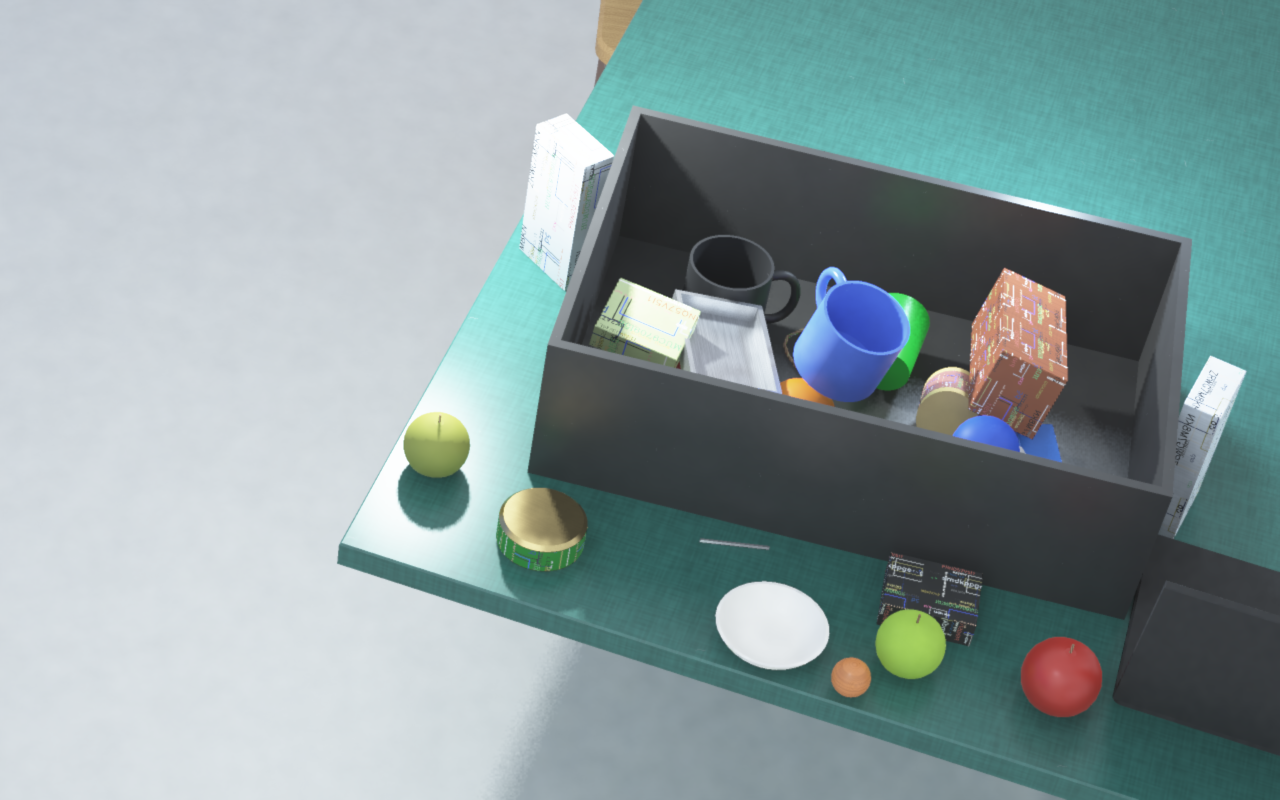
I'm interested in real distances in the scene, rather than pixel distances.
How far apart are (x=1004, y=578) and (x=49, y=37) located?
2.188m

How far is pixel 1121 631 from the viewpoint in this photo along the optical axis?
257.8 cm

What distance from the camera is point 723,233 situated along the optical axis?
2.876 meters

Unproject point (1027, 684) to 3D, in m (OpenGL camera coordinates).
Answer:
(0.358, -0.263, -2.460)

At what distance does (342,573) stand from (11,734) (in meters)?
0.485

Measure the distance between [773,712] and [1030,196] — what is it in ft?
2.481

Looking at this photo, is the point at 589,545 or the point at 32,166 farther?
the point at 32,166

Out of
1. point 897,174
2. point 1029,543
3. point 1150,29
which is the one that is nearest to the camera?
point 1029,543

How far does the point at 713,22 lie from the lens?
10.621 ft

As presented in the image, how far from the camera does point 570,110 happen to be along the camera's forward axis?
4.248m

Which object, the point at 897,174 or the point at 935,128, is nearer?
the point at 897,174

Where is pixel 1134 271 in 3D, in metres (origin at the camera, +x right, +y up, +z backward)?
(0.520, 0.135, -2.799)

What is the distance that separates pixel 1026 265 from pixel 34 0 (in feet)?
6.732

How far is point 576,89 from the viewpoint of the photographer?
4291mm

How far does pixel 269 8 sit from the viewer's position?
4334 mm

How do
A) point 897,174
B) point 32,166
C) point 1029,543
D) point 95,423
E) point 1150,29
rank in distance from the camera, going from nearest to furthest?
1. point 1029,543
2. point 897,174
3. point 1150,29
4. point 95,423
5. point 32,166

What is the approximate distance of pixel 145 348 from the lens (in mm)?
3705

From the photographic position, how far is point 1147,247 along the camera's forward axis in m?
2.776

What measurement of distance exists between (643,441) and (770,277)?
10.59 inches

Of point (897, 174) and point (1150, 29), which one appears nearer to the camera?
point (897, 174)

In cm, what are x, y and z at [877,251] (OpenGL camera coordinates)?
(25.4, 15.9, -285.0)

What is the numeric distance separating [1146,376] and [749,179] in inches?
18.29

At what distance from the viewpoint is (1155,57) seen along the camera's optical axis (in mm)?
3318
